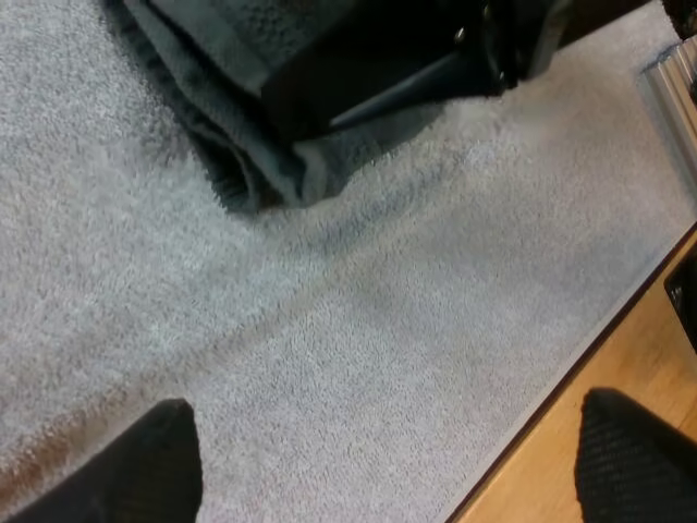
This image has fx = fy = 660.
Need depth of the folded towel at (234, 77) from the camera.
0.285 m.
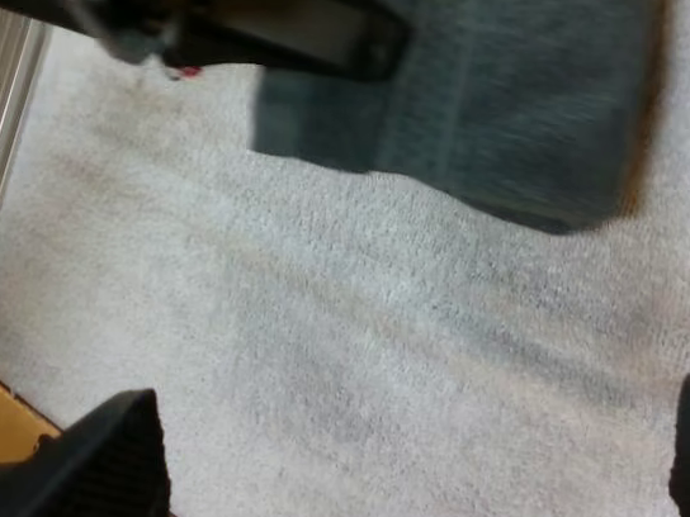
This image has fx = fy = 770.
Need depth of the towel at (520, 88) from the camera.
0.321 m.
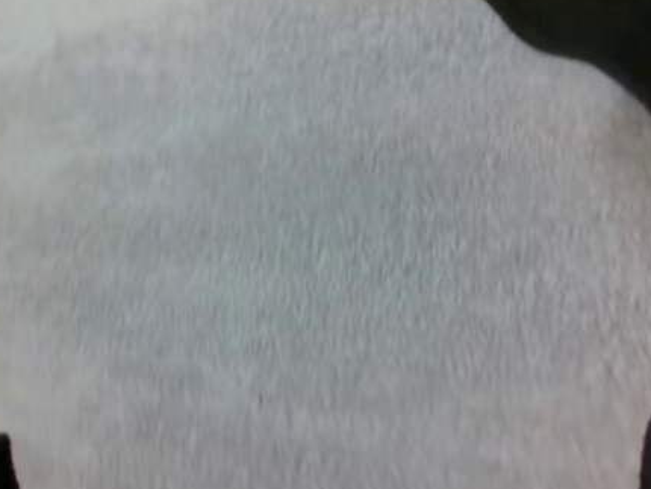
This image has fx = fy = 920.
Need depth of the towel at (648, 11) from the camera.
0.392 m.
